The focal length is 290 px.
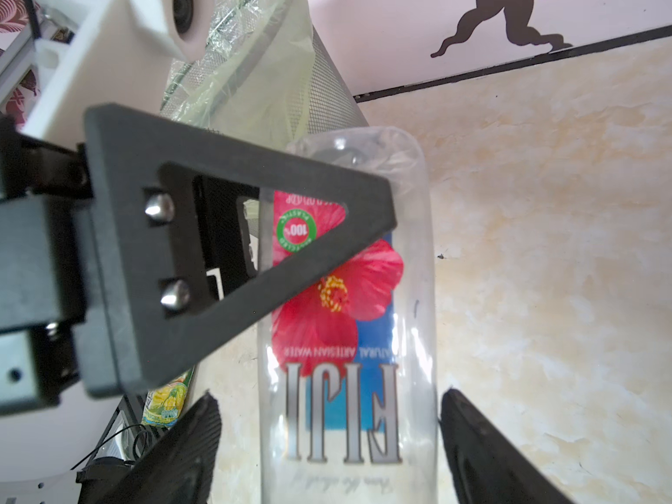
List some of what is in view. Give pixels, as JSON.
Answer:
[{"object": "clear bottle", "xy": [348, 308]}]

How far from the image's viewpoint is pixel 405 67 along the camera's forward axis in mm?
549

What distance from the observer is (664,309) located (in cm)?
24.5

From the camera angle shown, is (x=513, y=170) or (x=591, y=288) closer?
(x=591, y=288)

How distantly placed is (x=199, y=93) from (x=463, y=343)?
12.89 inches

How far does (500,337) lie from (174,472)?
12.15 inches

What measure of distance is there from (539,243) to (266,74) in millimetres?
310

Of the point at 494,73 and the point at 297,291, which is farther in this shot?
the point at 494,73

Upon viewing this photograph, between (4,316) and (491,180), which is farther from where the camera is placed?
(491,180)

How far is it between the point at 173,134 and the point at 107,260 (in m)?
0.033

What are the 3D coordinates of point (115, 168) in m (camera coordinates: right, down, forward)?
(-0.052, -0.018, 0.066)

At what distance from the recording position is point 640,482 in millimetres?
218

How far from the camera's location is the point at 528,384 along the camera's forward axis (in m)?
0.274

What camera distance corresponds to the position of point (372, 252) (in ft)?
0.301

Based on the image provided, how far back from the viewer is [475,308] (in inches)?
12.81

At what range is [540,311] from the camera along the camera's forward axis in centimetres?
29.1

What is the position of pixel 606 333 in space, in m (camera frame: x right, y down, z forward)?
(0.230, 0.064, 0.258)

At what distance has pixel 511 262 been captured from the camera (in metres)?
0.323
